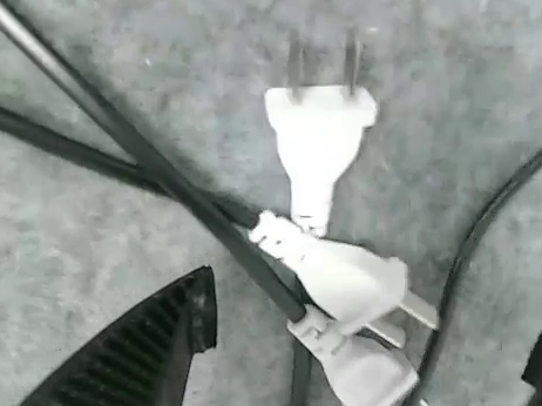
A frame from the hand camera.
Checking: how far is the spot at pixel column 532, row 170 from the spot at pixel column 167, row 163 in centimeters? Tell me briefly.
Around 9.0cm.
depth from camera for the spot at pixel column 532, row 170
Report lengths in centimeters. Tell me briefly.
Roughly 13.5cm from the viewpoint.
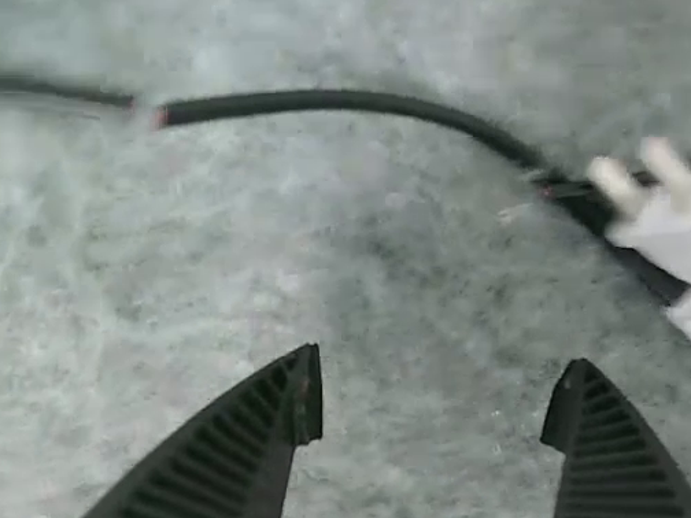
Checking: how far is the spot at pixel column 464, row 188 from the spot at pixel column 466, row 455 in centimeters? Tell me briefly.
Around 6.4cm.
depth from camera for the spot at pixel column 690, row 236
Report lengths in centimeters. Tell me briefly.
Roughly 12.1cm from the viewpoint.
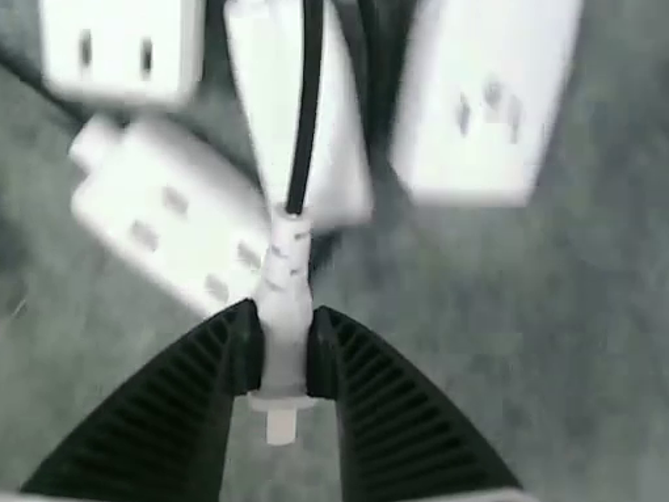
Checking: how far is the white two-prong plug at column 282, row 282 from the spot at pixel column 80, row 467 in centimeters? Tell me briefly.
Around 5.3cm.
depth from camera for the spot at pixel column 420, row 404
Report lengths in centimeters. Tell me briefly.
Roughly 10.1cm from the viewpoint.
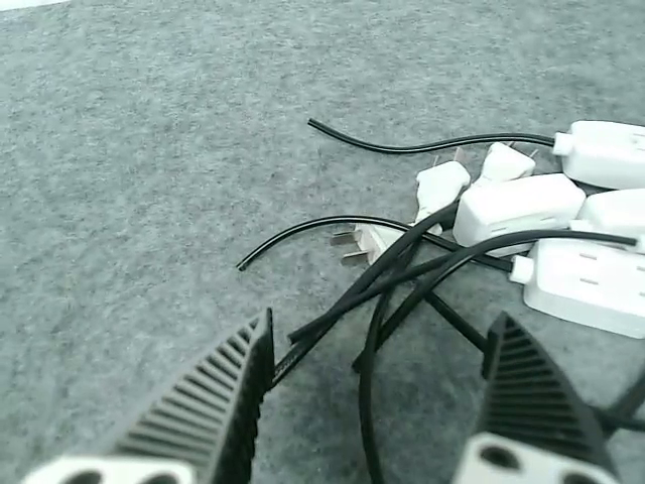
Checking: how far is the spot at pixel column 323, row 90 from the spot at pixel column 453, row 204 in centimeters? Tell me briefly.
Around 12.2cm.
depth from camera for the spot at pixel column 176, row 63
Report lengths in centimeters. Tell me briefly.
Roughly 30.8cm from the viewpoint.
